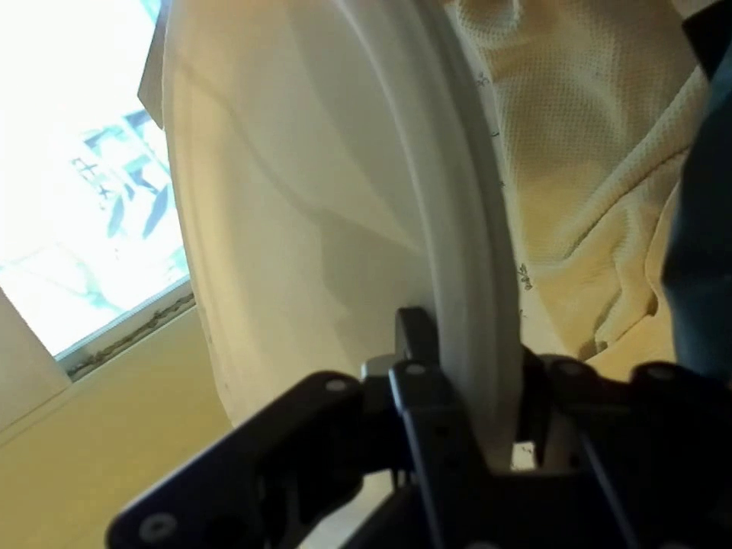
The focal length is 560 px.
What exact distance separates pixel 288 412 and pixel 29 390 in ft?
2.333

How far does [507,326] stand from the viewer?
12.4 centimetres

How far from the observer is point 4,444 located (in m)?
0.655

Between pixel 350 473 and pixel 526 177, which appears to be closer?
pixel 350 473

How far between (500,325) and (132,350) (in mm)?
717

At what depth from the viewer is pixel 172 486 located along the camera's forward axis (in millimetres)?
89

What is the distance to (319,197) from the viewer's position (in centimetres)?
22.4

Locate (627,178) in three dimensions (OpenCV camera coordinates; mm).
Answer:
(215, -79, 466)

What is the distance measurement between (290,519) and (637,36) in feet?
1.376

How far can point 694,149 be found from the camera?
16.9 cm

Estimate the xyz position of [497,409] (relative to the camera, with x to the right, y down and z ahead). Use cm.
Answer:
(2.9, 3.0, 12.4)

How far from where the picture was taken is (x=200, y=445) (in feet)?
2.498

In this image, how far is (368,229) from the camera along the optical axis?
8.07 inches

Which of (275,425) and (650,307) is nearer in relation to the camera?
(275,425)

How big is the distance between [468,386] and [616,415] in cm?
3.0

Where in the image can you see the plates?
(285, 198)

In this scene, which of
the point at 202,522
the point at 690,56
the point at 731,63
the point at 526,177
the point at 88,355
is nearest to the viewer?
the point at 202,522

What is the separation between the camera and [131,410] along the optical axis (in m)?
0.730
